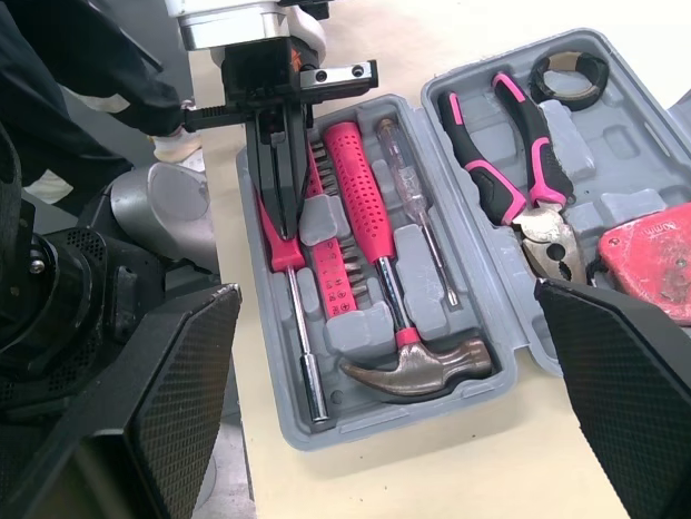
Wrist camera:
(1) camera to point <502, 500> longer than camera to point <483, 52>?
A. Yes B. No
Solution: B
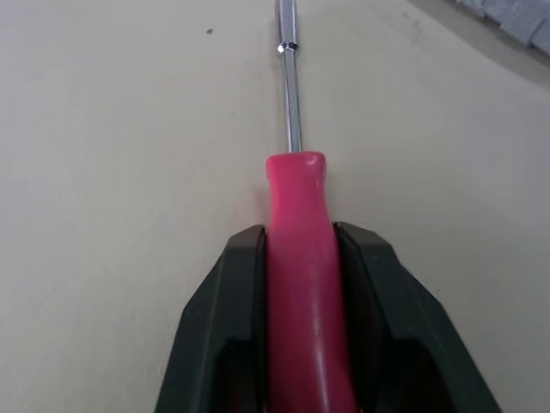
(2) camera to point <510, 355> longer than camera to point <166, 183>?
A. Yes B. No
Solution: B
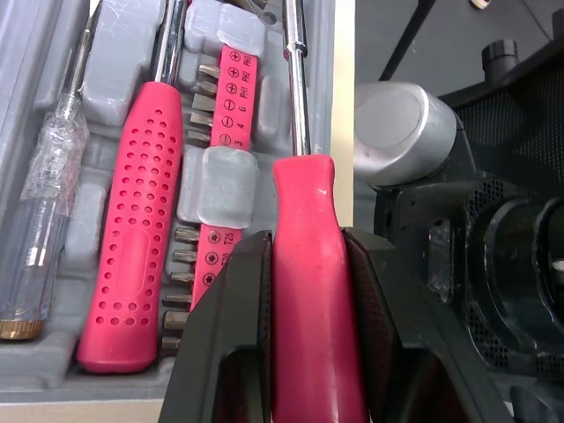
(3) camera to point <102, 101> longer than camera to point <508, 285>?
A. No B. Yes
Solution: A
